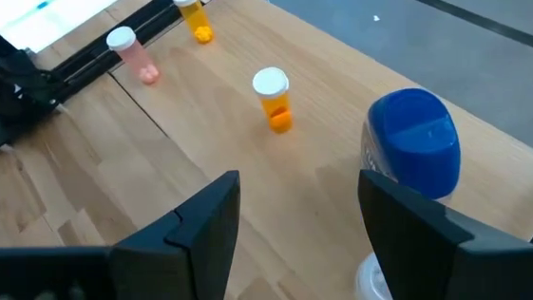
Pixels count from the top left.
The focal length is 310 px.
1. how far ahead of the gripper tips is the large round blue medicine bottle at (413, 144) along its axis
5.2cm.
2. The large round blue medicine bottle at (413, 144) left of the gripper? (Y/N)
N.
